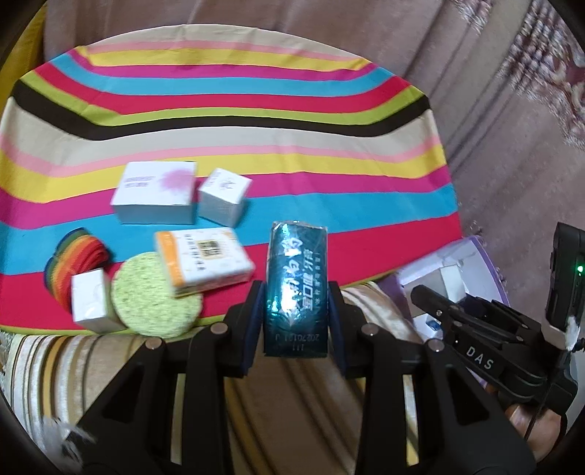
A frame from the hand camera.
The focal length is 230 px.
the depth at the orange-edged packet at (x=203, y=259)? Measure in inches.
The depth is 6.3 inches.
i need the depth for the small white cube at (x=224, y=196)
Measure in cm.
Its depth is about 20.3 centimeters.
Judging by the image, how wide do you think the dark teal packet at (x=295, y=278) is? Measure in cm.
I'd put it at 2.9 centimeters.
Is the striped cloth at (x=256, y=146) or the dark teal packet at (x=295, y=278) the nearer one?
Looks like the dark teal packet.
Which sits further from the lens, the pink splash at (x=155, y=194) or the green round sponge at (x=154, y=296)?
The pink splash is deeper.
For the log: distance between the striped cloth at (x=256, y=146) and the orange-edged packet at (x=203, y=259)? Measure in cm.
Around 22.5 centimeters.
